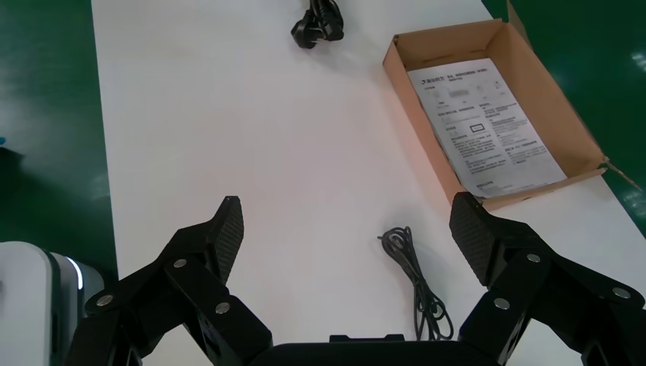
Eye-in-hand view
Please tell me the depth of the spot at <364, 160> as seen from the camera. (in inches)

15.9 in

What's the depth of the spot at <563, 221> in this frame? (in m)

0.407 m

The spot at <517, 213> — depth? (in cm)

40.2 cm

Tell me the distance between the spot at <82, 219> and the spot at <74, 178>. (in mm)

162 mm

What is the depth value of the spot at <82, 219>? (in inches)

42.5 in

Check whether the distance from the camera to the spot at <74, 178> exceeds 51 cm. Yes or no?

yes

